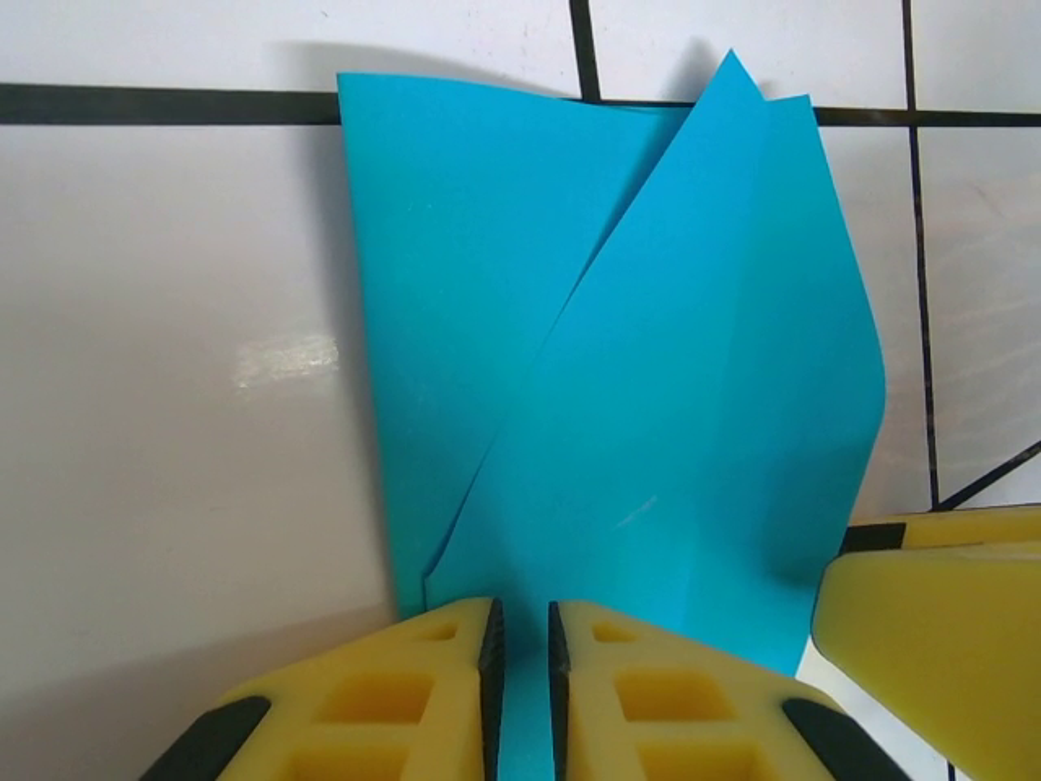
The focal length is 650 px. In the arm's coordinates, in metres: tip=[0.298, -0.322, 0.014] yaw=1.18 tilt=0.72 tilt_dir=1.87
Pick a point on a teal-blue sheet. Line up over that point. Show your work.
Teal-blue sheet: at (627, 358)
Spot straight below the gripper: (511, 619)
Gap right in the picture ≈ 0.020 m
Gap up in the picture ≈ 0.040 m
Picture right, in the arm's axes = (cos(yaw), sin(yaw)) = (cos(1.18), sin(1.18)) = (0.381, 0.925)
Picture up, in the arm's axes = (-sin(yaw), cos(yaw)) = (-0.925, 0.381)
Move = gap right × picture right + gap up × picture up = 0.020 × (0.381, 0.925) + 0.040 × (-0.925, 0.381) = (-0.029, 0.034) m
New position = tip + move = (0.298, -0.322) + (-0.029, 0.034) = (0.269, -0.288) m
Distance to move = √((-0.029)² + 0.034²) = 0.045 m
Lined up already (within 0.02 m)? 0.045 ≥ 0.02, so no
